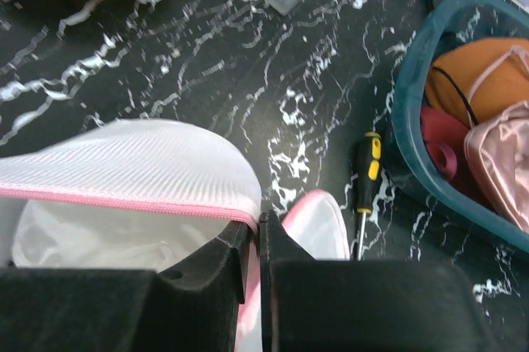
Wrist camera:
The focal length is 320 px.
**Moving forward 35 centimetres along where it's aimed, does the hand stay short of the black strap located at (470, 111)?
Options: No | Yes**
No

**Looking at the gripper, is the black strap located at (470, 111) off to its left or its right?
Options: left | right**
right

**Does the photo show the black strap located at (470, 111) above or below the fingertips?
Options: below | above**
above

